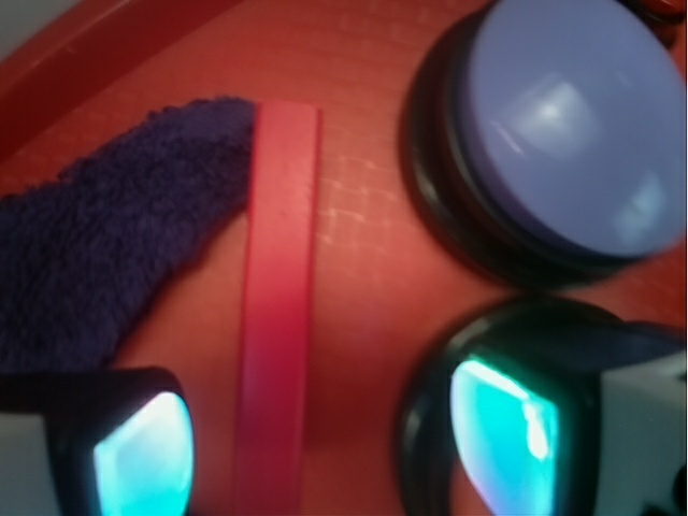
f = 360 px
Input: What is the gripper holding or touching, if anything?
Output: The gripper doesn't appear to be holding anything, as its fingers are apart.
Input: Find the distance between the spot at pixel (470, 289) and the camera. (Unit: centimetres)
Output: 10.6 centimetres
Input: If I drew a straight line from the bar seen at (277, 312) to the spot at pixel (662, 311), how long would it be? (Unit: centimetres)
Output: 12.4 centimetres
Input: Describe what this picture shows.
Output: A red surface holds a straight red bar, a dark purple fuzzy item and a round purple dome on a black base, with glowing blue-green gripper fingers at the bottom.
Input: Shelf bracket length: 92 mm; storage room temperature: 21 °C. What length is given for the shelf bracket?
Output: 92 mm
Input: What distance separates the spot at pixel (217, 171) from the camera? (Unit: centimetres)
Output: 9.6 centimetres
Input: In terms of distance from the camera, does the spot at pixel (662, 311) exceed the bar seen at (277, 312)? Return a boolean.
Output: true
